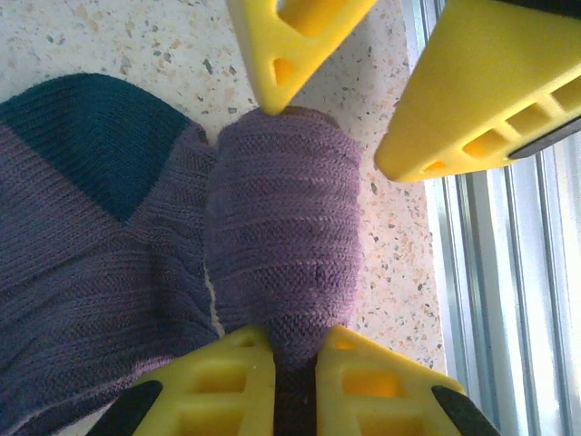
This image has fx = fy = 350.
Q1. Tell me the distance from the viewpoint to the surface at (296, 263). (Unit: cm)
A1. 8 centimeters

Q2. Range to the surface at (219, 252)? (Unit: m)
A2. 0.09 meters

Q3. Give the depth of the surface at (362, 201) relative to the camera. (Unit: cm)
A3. 16 centimeters

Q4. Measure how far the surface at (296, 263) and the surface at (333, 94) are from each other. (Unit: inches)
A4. 4 inches

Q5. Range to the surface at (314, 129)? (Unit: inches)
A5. 3 inches

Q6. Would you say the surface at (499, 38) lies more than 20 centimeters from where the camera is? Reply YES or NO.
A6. NO

